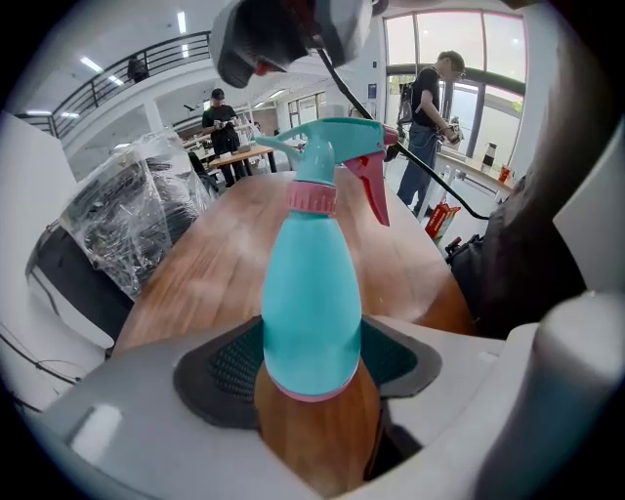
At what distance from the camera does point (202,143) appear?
about 2447 mm
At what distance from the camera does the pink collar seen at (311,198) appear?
about 72 mm
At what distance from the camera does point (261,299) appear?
about 189 mm
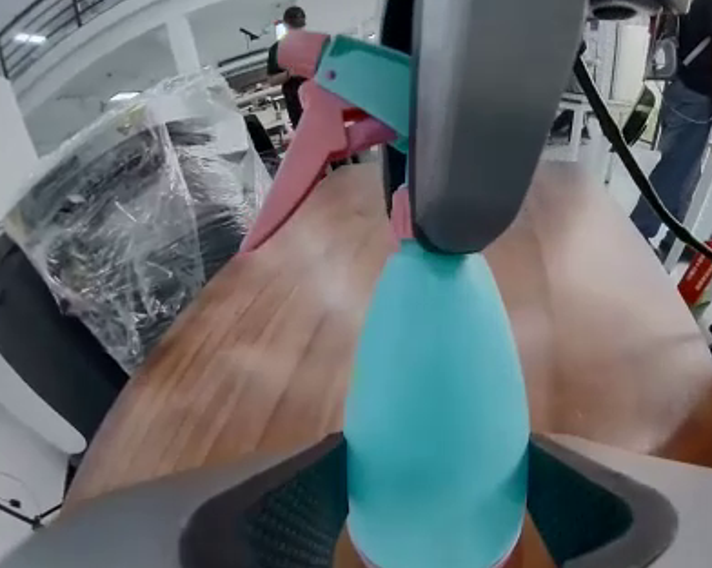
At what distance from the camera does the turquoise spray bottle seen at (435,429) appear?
about 65 mm
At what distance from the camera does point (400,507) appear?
about 69 mm
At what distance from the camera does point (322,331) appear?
about 261 mm
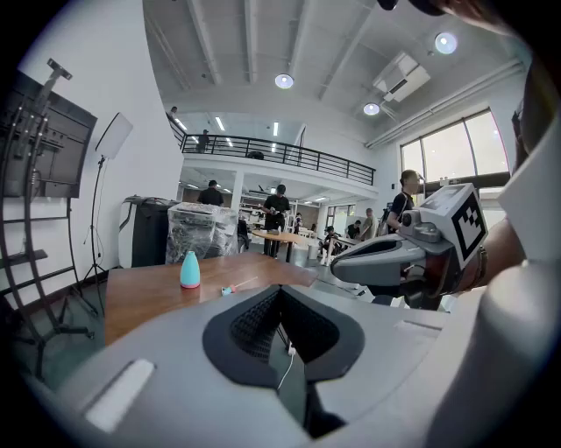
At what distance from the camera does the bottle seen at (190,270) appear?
about 437 mm
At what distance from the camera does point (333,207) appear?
about 5890 mm
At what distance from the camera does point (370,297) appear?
about 1690 mm
